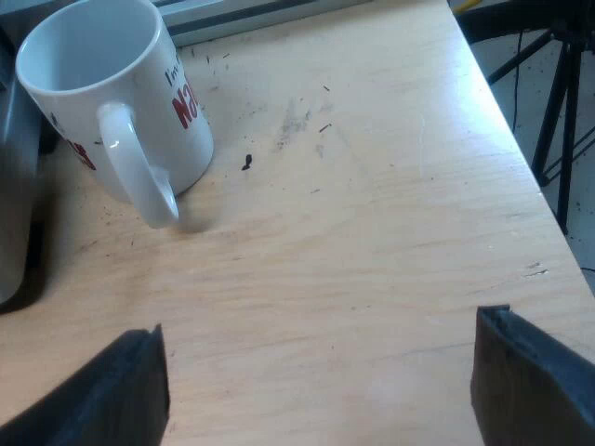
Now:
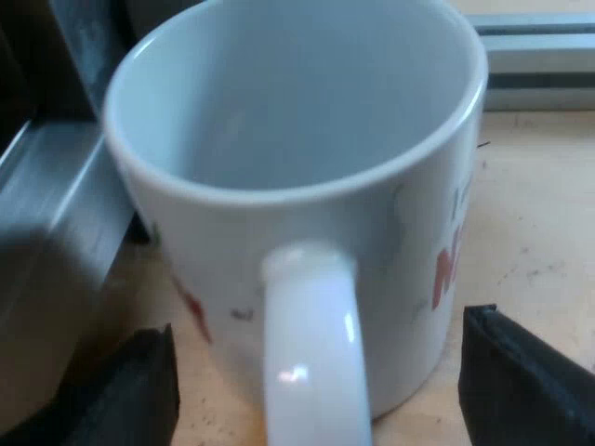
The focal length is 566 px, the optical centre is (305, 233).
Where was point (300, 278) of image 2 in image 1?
[109, 114]
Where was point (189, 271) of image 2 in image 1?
[71, 130]
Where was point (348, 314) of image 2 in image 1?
[128, 123]
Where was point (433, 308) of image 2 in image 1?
[185, 128]
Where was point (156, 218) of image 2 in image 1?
[51, 111]
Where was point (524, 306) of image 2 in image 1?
[248, 128]
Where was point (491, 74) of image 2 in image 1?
[220, 14]
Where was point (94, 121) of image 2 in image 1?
[6, 90]
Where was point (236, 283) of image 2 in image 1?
[91, 128]
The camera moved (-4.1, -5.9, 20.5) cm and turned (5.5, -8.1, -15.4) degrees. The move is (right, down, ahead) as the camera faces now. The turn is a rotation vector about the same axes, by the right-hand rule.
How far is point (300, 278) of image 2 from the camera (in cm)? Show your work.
In image 1: (109, 114)
Lens distortion: small
With the camera's turn undone = (109, 114) rotated by (-5.5, 8.1, 15.4) degrees = (226, 138)
Parallax in y = 138 - 278 = -140 px
Pixels from centre = 138 - 233 = -95 px
Depth = (focal length * move down - pixels from centre * move ahead) / parallax = (566 * (-5.9) - (-95) * 20.5) / (-140) = (-3339.4 - (-1947.5)) / (-140) = -1391.9 / (-140) = 9.9 cm
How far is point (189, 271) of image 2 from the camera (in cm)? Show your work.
In image 1: (71, 130)
Lens distortion: small
With the camera's turn undone = (71, 130) rotated by (-5.5, 8.1, 15.4) degrees = (188, 144)
Parallax in y = 144 - 271 = -127 px
Pixels from centre = 144 - 233 = -89 px
Depth = (focal length * move down - pixels from centre * move ahead) / parallax = (566 * (-5.9) - (-89) * 20.5) / (-127) = (-3339.4 - (-1824.5)) / (-127) = -1514.9 / (-127) = 11.9 cm
